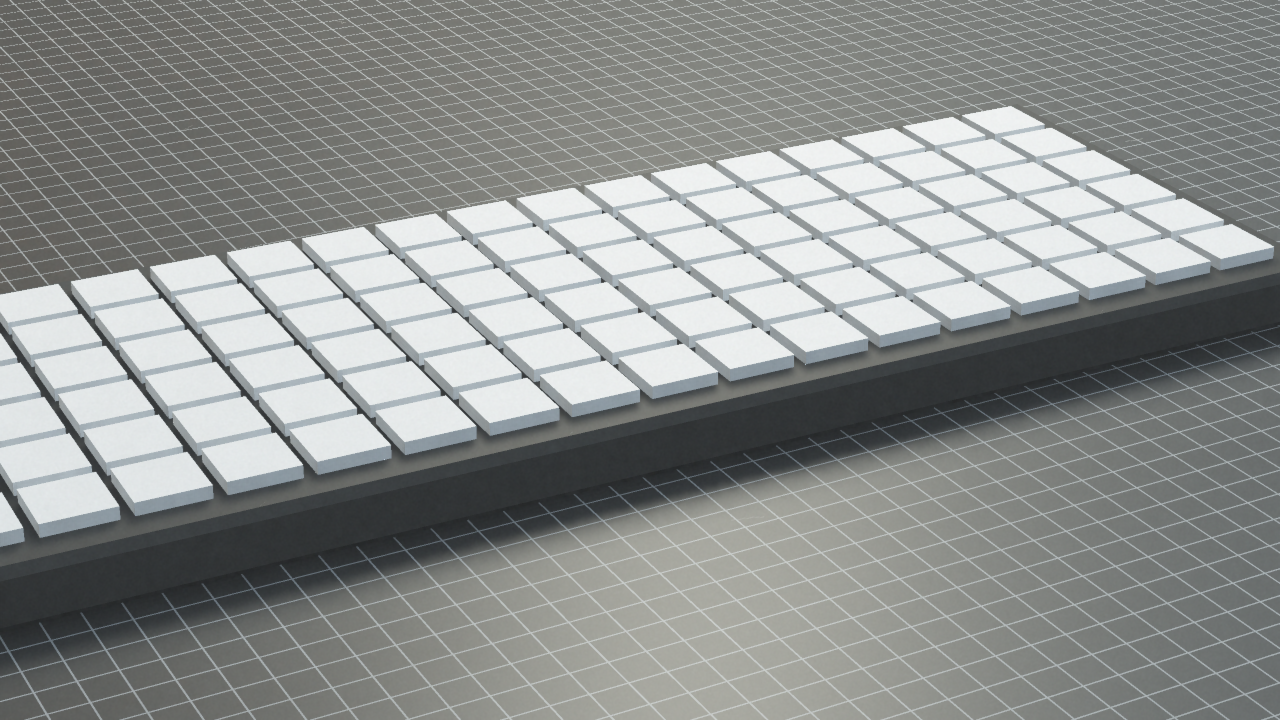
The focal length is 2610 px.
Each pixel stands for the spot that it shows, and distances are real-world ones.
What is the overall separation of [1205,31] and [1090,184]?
0.614 feet

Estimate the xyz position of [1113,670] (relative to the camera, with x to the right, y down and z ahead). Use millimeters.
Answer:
(88, 58, 486)

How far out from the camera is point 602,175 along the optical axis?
2.344 ft

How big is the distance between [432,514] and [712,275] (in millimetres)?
111

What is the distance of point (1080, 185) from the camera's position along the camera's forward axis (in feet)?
2.185

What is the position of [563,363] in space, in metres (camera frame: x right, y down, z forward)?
(-0.017, 0.001, 0.567)

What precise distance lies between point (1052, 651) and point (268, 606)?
0.496 ft

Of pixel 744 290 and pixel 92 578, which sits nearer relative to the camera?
pixel 92 578

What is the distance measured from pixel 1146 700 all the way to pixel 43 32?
47.8 cm

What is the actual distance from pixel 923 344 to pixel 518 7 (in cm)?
30.7

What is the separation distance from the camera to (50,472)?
1.710 ft

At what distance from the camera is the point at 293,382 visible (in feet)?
1.837

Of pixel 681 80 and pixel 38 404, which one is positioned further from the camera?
pixel 681 80

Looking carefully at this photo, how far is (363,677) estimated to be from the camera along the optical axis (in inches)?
19.06

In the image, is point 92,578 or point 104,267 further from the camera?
point 104,267

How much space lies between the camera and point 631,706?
1.560 ft

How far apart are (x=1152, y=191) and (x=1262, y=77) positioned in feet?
0.488

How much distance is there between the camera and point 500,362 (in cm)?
56.8

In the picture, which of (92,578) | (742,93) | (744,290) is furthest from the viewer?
(742,93)

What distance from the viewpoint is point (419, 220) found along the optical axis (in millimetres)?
641

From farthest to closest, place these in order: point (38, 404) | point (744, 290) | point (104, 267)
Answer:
point (104, 267), point (744, 290), point (38, 404)

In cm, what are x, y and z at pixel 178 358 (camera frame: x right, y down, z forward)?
(-10.1, 0.0, 56.9)

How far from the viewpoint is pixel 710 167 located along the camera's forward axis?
0.673 metres
